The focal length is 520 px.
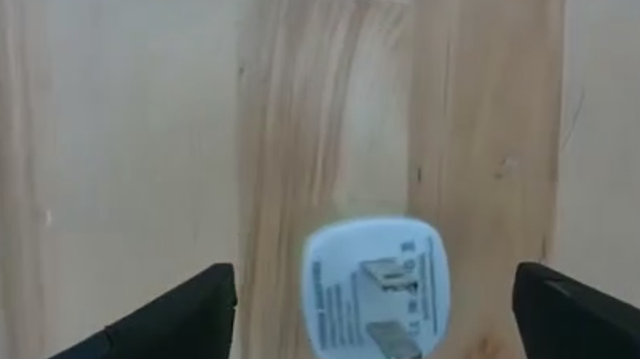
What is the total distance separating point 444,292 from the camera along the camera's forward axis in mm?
105

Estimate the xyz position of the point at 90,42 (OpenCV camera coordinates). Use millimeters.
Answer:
(-54, -32, 122)

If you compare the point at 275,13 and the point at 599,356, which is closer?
the point at 599,356

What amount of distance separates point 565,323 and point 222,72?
0.092 meters

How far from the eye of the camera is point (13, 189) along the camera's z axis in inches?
4.82

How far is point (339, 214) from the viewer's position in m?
0.134

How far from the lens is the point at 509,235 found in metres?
0.141

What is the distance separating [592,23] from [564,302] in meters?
0.088

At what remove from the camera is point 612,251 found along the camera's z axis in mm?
145

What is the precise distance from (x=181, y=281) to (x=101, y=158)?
1.40 inches

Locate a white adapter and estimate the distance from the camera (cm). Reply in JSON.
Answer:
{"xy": [375, 292], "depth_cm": 10.3}

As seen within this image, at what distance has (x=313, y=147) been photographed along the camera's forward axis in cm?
13.2

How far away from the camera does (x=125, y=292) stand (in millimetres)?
128

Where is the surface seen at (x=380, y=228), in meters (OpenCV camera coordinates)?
(0.012, 0.010, 0.103)

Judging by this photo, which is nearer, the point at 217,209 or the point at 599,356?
the point at 599,356

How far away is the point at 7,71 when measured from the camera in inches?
4.73

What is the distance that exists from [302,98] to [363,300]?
54mm

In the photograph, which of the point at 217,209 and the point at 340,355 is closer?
the point at 340,355
